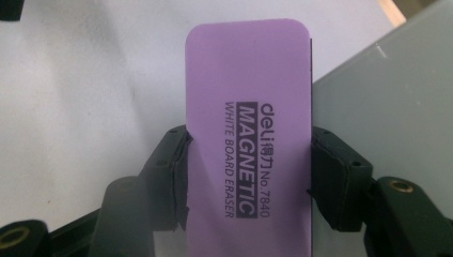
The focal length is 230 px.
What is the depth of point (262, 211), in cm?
7.9
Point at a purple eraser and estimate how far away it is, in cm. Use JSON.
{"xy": [249, 56], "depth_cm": 8.3}
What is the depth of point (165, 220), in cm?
7.0
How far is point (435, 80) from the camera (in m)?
0.078
